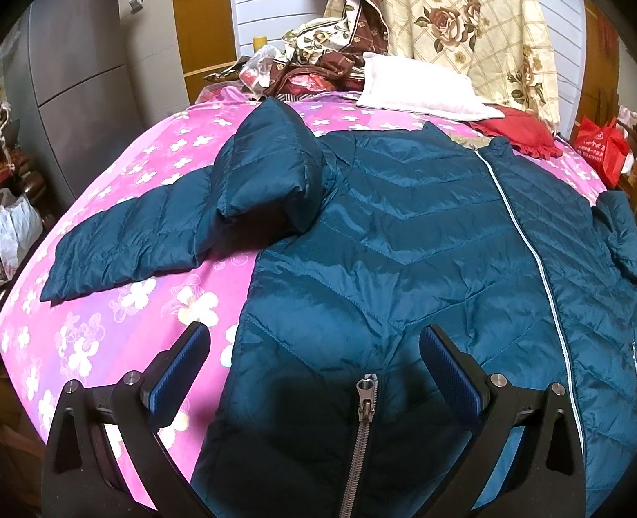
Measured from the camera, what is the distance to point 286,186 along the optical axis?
0.17 metres

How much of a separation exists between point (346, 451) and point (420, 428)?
4.4 centimetres

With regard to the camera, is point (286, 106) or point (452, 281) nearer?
point (452, 281)

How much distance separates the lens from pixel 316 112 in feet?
1.78

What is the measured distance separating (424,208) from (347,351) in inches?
6.83

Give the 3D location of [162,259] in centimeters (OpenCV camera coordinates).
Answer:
(-14.8, 0.0, 20.6)

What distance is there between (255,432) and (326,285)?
11.0 centimetres

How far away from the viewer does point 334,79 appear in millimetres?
708

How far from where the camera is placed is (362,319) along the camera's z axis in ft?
0.53

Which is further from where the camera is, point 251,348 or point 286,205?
point 286,205

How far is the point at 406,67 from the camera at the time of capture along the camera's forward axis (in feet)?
2.03

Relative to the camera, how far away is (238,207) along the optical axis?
0.558 ft

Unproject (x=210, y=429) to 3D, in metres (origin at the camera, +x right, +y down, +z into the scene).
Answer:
(-0.061, 0.097, 0.110)

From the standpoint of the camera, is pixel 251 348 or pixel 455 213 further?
pixel 455 213

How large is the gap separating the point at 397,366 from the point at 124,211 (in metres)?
0.35

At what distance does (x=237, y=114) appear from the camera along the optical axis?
22.35 inches

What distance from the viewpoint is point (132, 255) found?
0.21 metres

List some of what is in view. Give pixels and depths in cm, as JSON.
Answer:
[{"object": "dark teal quilted puffer jacket", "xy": [399, 236], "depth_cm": 21.5}, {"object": "pocket zip", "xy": [365, 403], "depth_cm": 12.8}]
